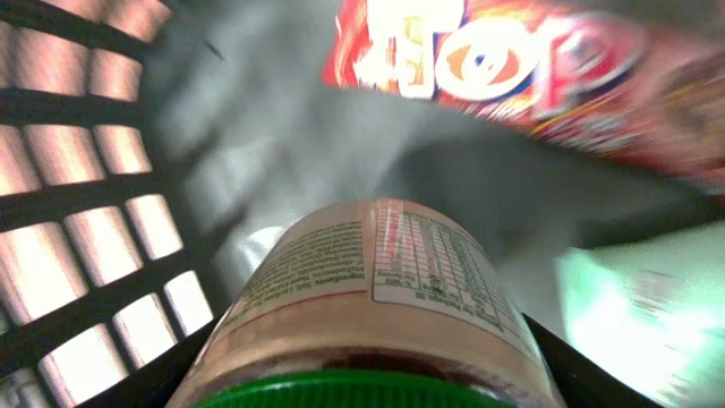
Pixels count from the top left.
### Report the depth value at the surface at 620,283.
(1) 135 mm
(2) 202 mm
1

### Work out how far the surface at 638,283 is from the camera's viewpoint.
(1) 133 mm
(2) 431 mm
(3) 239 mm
1

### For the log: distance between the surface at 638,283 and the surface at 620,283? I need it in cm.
0.6 cm

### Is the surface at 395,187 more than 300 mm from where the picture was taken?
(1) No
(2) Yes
1

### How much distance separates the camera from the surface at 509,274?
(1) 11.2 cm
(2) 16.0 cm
2

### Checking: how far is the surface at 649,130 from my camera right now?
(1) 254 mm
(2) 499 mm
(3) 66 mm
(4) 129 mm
4

